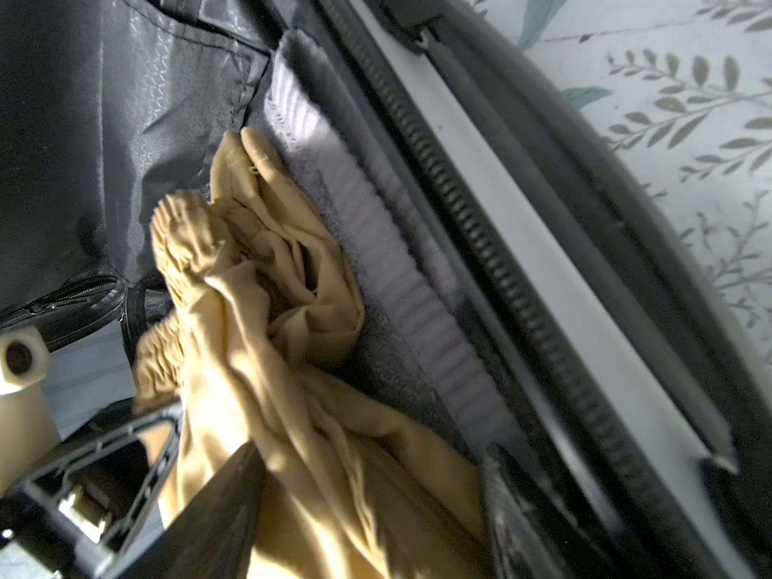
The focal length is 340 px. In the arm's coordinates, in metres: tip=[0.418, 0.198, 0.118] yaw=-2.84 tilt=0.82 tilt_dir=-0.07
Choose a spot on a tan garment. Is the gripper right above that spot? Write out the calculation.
Tan garment: pixel (370, 500)
Spot straight below the gripper: (368, 462)
Offset right in the picture ≈ 0.009 m
Offset up in the picture ≈ 0.000 m
Picture right, in the arm's axes = (cos(yaw), sin(yaw)) = (cos(-2.84), sin(-2.84)) = (-0.955, -0.297)
Picture up, in the arm's axes = (-sin(yaw), cos(yaw)) = (0.297, -0.955)
Move = offset right × picture right + offset up × picture up = 0.009 × (-0.955, -0.297) + 0.000 × (0.297, -0.955) = (-0.009, -0.003) m
New position = tip + move = (0.418, 0.198) + (-0.009, -0.003) = (0.409, 0.195) m
Length of the move = √((-0.009)² + (-0.003)²) = 0.009 m
Lined up (within 0.02 m)? 0.009 < 0.02, so yes
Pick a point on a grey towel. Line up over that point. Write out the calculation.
Grey towel: pixel (416, 366)
Spot straight below the gripper: (368, 462)
Offset right in the picture ≈ -0.004 m
Offset up in the picture ≈ 0.017 m
Picture right, in the arm's axes = (cos(yaw), sin(yaw)) = (cos(-2.84), sin(-2.84)) = (-0.955, -0.297)
Picture up, in the arm's axes = (-sin(yaw), cos(yaw)) = (0.297, -0.955)
Move = offset right × picture right + offset up × picture up = -0.004 × (-0.955, -0.297) + 0.017 × (0.297, -0.955) = (0.009, -0.015) m
New position = tip + move = (0.418, 0.198) + (0.009, -0.015) = (0.427, 0.183) m
Length of the move = √(0.009² + (-0.015)²) = 0.017 m
Already lined up (within 0.02 m)? 0.017 < 0.02, so yes
